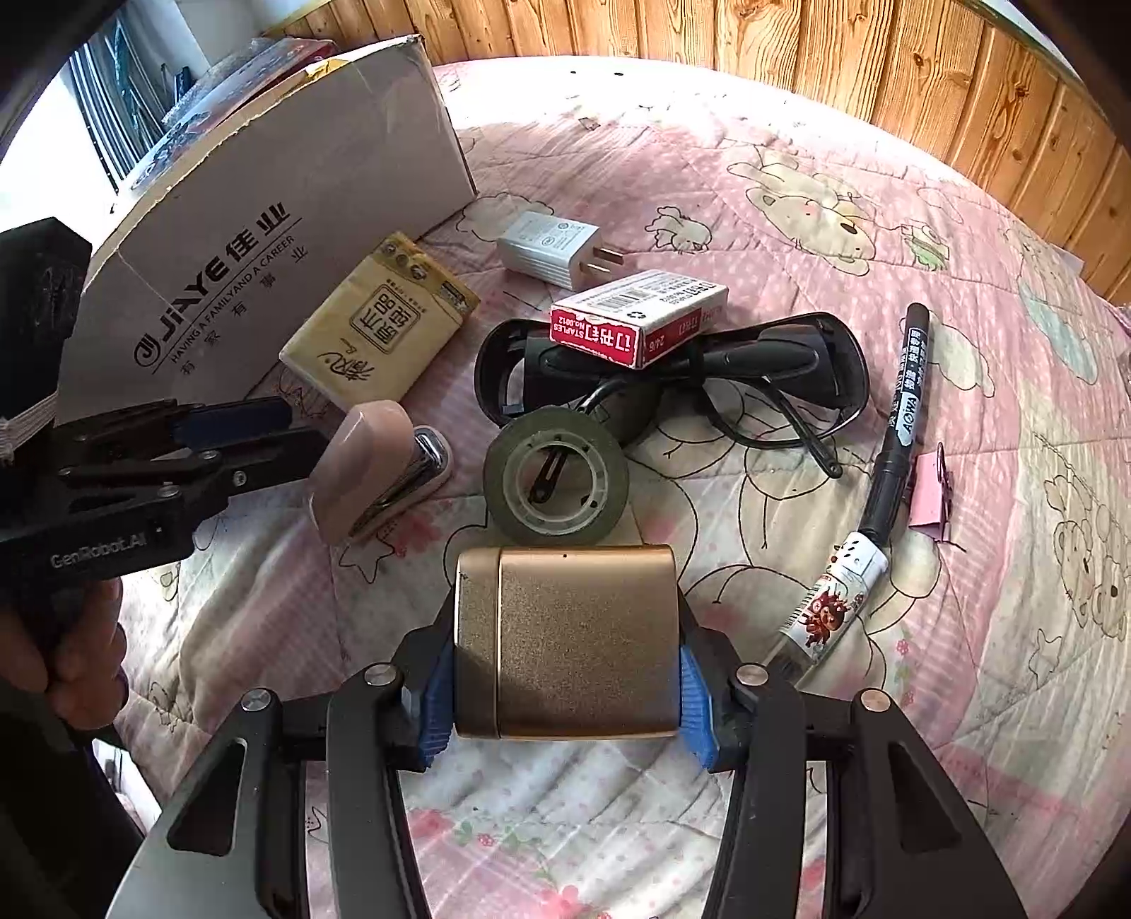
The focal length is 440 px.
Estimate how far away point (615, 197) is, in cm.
21.4
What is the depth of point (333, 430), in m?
0.18
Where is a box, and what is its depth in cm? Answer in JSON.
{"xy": [630, 320], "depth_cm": 12.5}
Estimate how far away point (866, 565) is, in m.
0.12
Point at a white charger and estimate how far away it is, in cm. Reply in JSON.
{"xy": [555, 250], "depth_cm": 17.5}
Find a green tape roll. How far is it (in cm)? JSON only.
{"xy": [575, 518], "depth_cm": 14.3}
